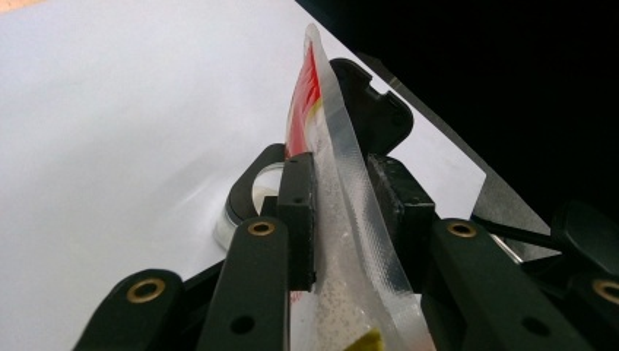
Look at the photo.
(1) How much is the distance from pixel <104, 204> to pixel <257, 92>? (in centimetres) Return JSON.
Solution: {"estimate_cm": 19.4}
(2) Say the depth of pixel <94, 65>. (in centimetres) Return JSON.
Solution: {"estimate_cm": 30.1}
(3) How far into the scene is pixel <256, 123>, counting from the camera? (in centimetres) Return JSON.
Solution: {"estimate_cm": 34.6}
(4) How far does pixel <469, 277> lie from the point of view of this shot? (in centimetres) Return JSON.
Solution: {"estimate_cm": 6.1}
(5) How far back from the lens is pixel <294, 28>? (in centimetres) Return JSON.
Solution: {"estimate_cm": 43.5}
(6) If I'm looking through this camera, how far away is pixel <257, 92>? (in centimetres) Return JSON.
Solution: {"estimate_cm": 36.5}
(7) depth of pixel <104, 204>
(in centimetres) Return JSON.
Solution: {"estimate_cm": 25.5}
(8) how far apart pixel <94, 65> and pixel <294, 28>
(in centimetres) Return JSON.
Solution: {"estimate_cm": 24.8}
